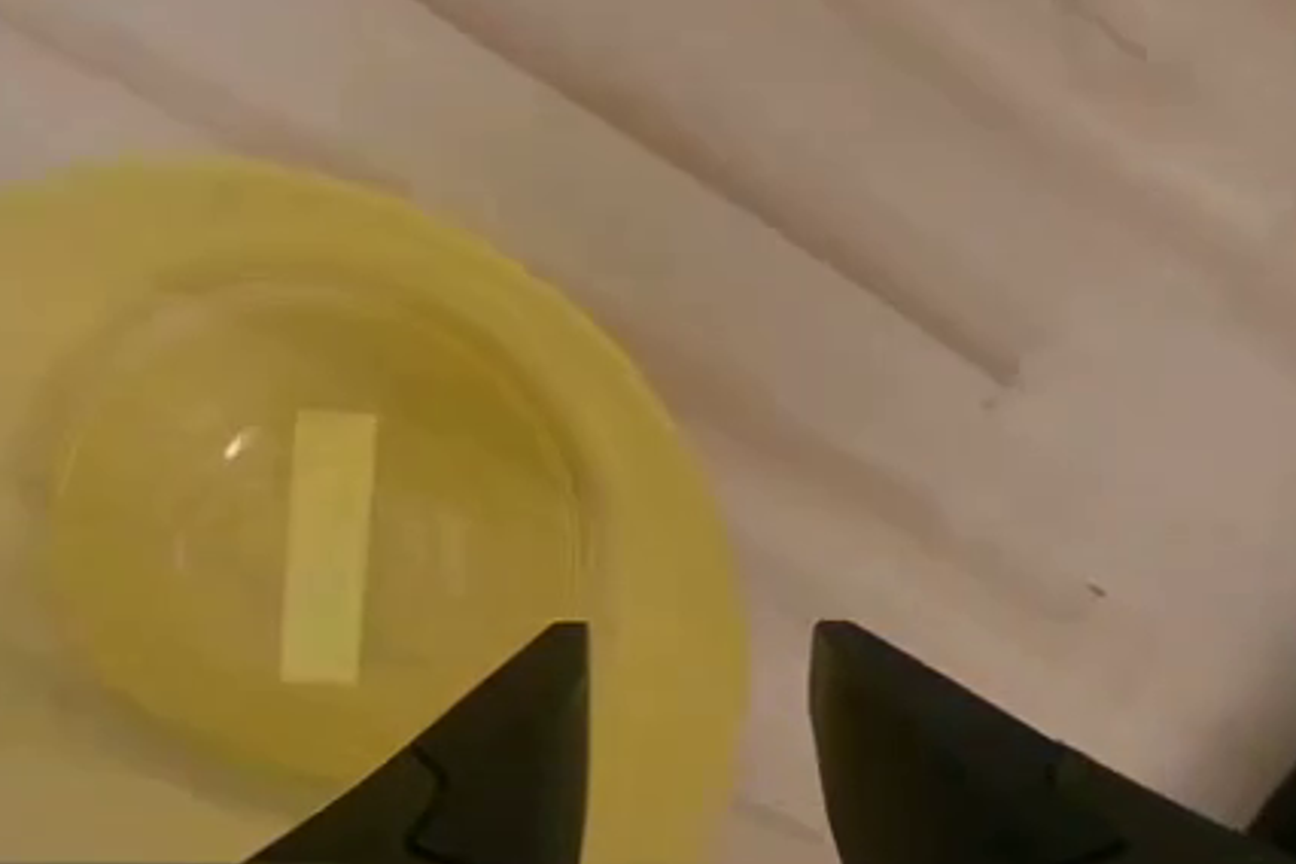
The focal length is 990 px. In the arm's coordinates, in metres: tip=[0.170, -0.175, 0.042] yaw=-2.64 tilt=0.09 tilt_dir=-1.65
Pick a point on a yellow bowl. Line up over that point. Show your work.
Yellow bowl: at (144, 546)
Spot straight below the gripper: (665, 479)
Error right in the picture ~ -0.092 m
Error up in the picture ~ -0.009 m
Picture right, in the arm's axes = (cos(yaw), sin(yaw)) = (cos(-2.64), sin(-2.64)) = (-0.877, -0.481)
Picture up, in the arm's axes = (-sin(yaw), cos(yaw)) = (0.481, -0.877)
Move = error right * picture right + error up * picture up = -0.092 * (-0.877, -0.481) + (-0.009) * (0.481, -0.877) = (0.076, 0.052) m
Target = tip + move = (0.170, -0.175) + (0.076, 0.052) = (0.246, -0.123) m
Distance to move = sqrt(0.076**2 + 0.052**2) = 0.092 m
Lined up before moving (within 0.02 m)? 0.092 >= 0.02, so no
